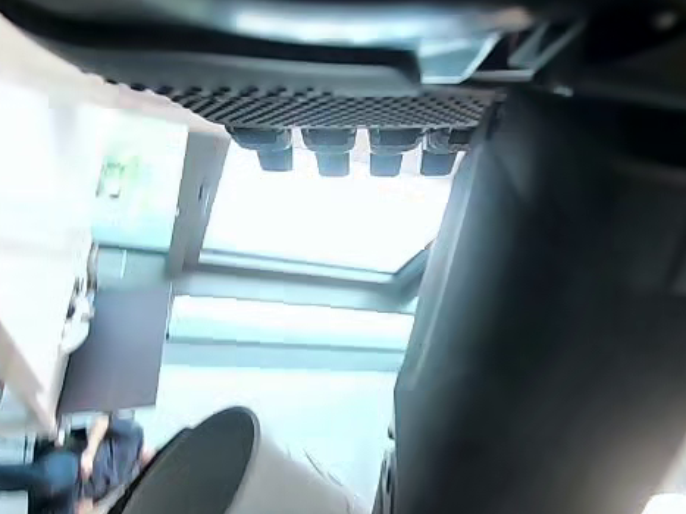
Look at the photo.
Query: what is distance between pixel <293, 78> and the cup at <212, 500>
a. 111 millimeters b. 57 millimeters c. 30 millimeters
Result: a. 111 millimeters
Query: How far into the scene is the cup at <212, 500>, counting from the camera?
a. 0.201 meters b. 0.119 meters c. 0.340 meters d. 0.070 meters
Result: b. 0.119 meters
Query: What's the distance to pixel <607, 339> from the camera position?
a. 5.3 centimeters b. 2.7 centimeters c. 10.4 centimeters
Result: a. 5.3 centimeters
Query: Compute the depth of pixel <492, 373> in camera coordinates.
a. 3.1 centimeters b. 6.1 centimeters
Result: b. 6.1 centimeters
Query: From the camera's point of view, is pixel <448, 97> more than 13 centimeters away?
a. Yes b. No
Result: b. No
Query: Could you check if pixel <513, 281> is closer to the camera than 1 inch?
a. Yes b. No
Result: b. No
